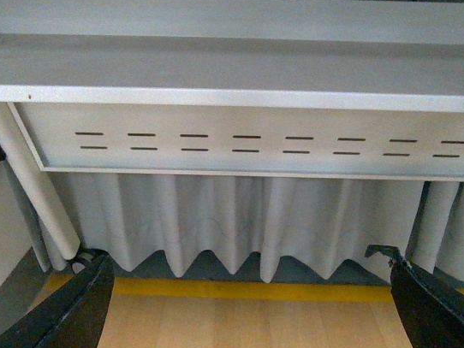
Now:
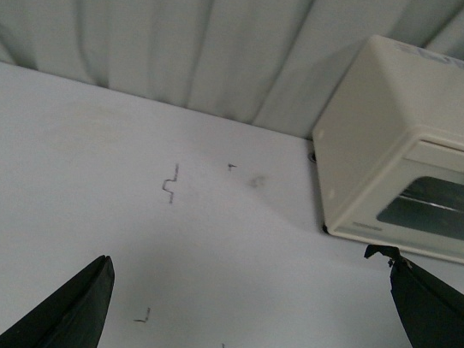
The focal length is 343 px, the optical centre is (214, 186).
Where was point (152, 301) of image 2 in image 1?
out of view
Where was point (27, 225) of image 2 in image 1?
hidden
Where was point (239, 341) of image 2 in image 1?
out of view
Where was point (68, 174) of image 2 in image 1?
hidden
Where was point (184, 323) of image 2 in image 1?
out of view
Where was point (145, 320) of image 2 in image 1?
out of view
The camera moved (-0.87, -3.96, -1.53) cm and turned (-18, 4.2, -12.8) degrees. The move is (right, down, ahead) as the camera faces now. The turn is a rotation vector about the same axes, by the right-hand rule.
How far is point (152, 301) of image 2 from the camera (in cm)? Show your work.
Same point in image 1: out of view, so can't triangulate
Estimated depth ≈ 35.1 cm
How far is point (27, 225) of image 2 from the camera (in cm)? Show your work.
Same point in image 1: hidden, so can't triangulate
Estimated depth ≈ 37.6 cm
